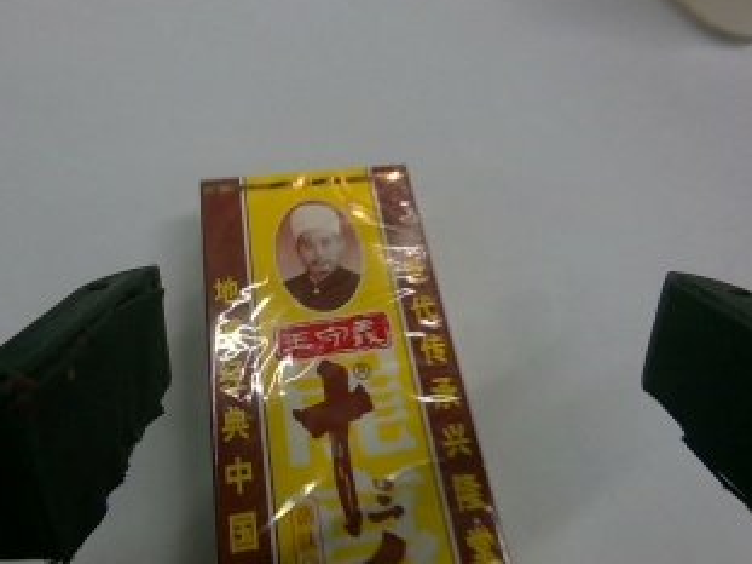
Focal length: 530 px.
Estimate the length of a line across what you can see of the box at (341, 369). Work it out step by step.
True size ≈ 5.6 cm
Endpoints: (211, 377), (454, 363)
Size in the image = √((454 − 211)² + (377 − 363)²) = 243 px
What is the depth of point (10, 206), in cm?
15.8
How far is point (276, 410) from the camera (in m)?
0.114
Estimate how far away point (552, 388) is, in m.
0.147
